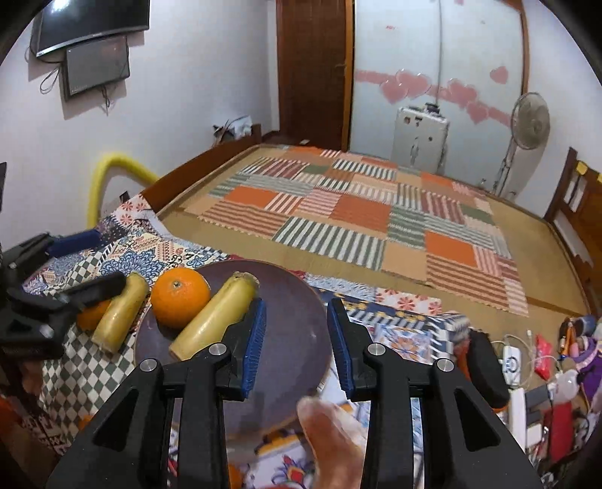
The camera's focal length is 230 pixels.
Operator: Camera distance of the dark purple plate at pixel (301,339)?
Robot: 0.20 m
Operator: The surface at (368,93) further away than the surface at (272,255)?
Robot: yep
Operator: Report the depth value at the surface at (304,111).
Robot: 2.34 m
Operator: distance from camera to the surface at (268,73)?
Robot: 2.13 m
Operator: How far is the dark purple plate at pixel (301,339) away from the surface at (200,141)?
Robot: 1.86 m
Operator: How do the surface at (200,141) and the surface at (418,243) compare, which is closer to the camera?
Robot: the surface at (418,243)
